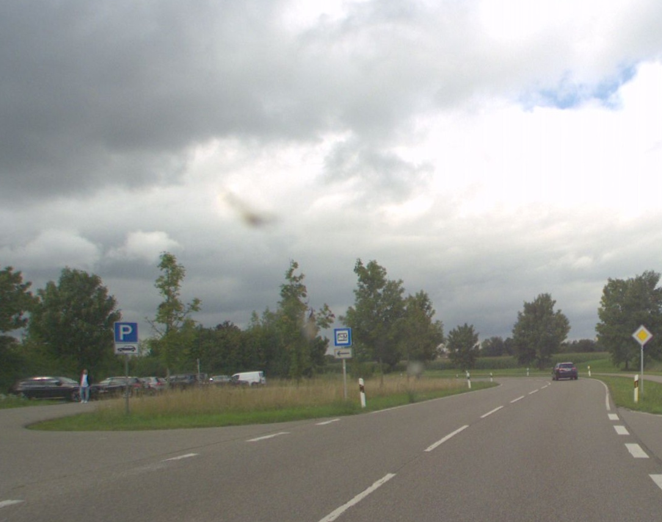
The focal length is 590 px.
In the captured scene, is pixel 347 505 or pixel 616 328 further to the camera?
pixel 616 328

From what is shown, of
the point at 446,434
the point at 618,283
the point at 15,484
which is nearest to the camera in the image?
the point at 15,484

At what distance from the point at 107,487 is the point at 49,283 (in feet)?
186

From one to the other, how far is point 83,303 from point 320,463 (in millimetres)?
54655

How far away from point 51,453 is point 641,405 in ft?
49.4

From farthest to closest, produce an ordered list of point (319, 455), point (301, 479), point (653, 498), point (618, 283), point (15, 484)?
point (618, 283), point (319, 455), point (15, 484), point (301, 479), point (653, 498)

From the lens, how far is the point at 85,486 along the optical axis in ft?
26.0

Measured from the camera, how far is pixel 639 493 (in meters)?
5.73

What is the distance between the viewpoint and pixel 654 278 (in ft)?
194

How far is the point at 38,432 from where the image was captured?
17.5 meters

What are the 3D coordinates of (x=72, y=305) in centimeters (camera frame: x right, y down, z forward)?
(-2061, 427, 5961)

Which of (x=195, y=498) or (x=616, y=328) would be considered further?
(x=616, y=328)

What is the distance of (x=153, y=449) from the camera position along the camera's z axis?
11304 mm

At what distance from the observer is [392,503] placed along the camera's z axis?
6.16 metres

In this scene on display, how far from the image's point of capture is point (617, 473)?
677cm

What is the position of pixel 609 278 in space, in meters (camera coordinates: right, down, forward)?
(31.80, 1.25, 63.57)

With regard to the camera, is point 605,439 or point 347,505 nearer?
point 347,505

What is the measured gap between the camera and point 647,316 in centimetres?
5705

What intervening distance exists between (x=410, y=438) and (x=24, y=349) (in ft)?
176

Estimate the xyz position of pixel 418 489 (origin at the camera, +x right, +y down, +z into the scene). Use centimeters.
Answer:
(98, 258, 659)

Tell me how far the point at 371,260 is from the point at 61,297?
3475 cm

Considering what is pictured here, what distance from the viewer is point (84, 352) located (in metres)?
58.9

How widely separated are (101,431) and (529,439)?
11.2 m
